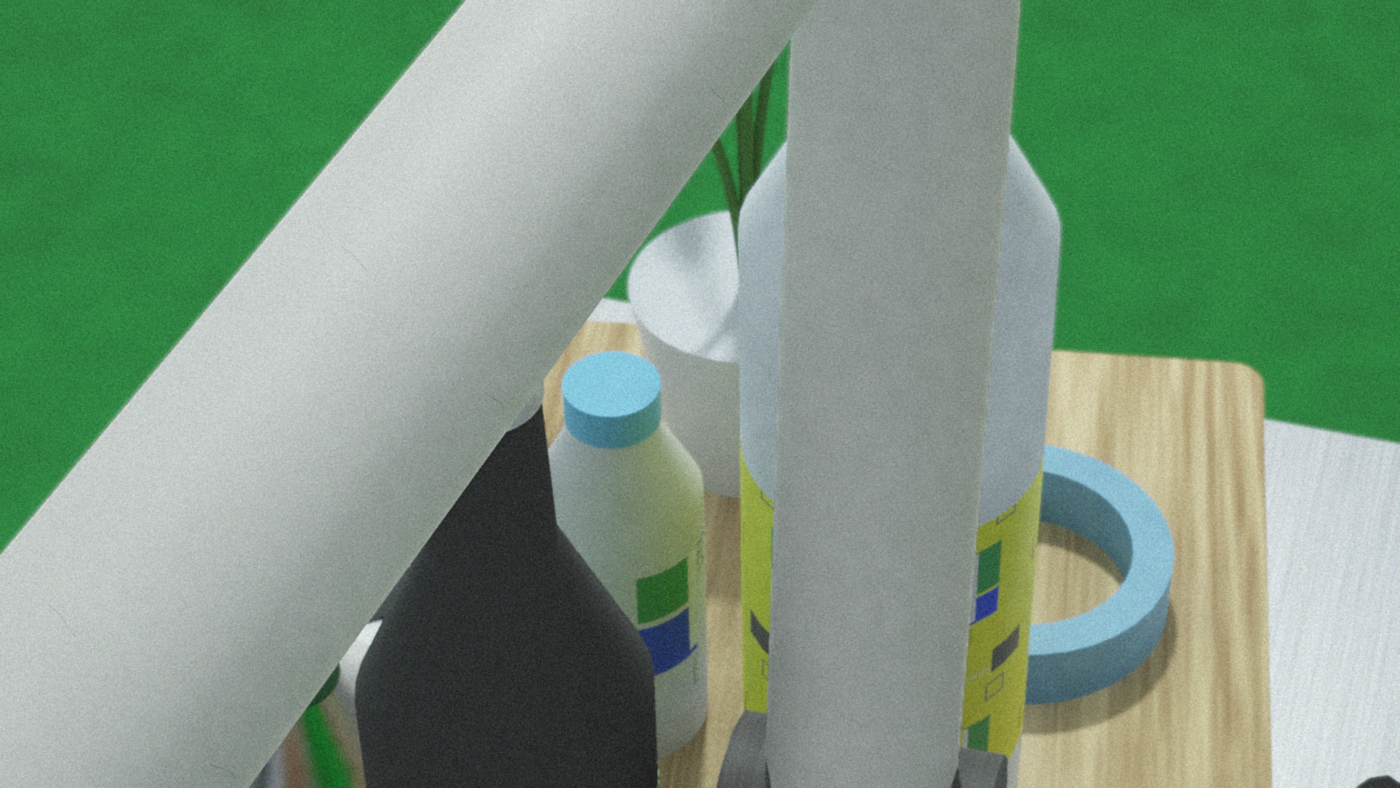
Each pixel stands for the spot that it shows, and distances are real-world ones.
distance from point (681, 614) to point (444, 457) is roughly 51.3 centimeters
Subtracting the depth of point (488, 464) from that of point (1075, 640) gives 30.1 centimeters.
When point (1223, 379) and point (681, 614) are compared by camera distance, the farther is point (1223, 379).
The depth of point (444, 457) is 45.5 centimeters.
distance from point (1223, 379) to point (1075, 640) is roughly 17.3 centimeters
